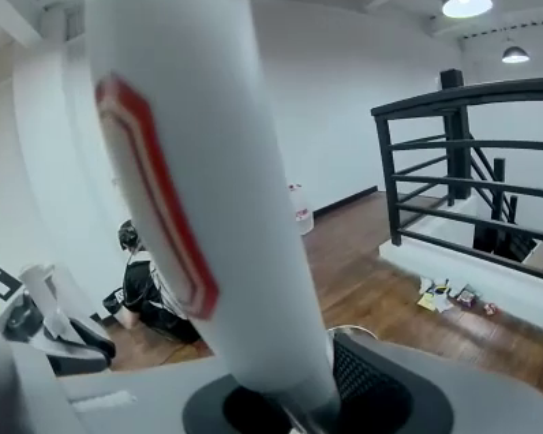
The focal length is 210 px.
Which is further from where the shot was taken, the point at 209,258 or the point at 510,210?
the point at 510,210

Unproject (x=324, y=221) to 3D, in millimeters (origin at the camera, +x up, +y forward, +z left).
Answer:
(-50, 2311, -592)

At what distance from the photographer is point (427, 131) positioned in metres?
2.97

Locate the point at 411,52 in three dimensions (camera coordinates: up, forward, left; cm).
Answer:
(294.8, 255.7, -218.8)

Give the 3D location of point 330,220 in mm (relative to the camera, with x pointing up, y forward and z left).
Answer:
(-33, 2292, -668)

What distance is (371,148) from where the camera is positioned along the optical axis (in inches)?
104.12

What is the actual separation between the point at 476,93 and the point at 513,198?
4.60 metres

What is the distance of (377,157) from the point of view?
8.864 ft

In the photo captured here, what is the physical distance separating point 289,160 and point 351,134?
0.95m

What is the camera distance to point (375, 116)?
3.353ft

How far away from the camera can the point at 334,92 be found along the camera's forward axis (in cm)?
232.2

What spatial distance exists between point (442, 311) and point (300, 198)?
1.70m

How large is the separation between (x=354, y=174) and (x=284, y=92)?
1.34 m

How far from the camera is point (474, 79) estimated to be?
315.2 cm

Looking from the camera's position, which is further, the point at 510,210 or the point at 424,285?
the point at 510,210

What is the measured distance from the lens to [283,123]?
2.21 meters

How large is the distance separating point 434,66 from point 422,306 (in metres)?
4.62

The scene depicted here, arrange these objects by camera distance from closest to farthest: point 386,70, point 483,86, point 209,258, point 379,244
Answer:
1. point 209,258
2. point 483,86
3. point 379,244
4. point 386,70

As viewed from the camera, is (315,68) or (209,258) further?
(315,68)

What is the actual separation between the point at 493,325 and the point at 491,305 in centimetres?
11.8

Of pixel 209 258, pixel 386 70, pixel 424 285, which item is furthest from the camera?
pixel 386 70

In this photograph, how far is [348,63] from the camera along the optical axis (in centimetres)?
229.8

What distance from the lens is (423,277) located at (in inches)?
35.85
